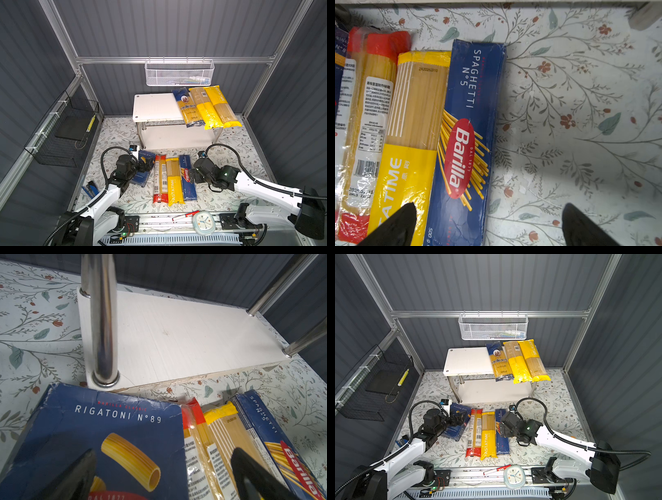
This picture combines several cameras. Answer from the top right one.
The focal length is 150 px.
Prompt: How far should the hand move laterally to line up with the spaghetti box at (x=468, y=89)?
Response: 2.2 cm to the left

Prompt: Still short of the spaghetti box at (x=468, y=89) after the jaws advance 6 cm straight ahead?
Response: yes

